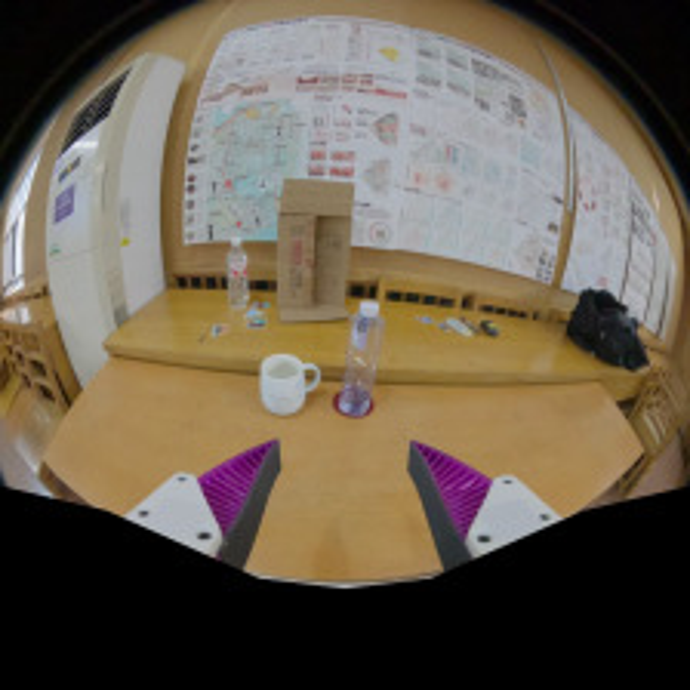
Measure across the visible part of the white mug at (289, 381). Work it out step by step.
True size ~ 11.7 cm
Opposite edges: (289, 355), (289, 414)
Size in pixels = 414 - 355 = 59 px
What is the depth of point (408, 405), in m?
0.587
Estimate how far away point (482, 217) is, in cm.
88.2
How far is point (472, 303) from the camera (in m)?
1.047
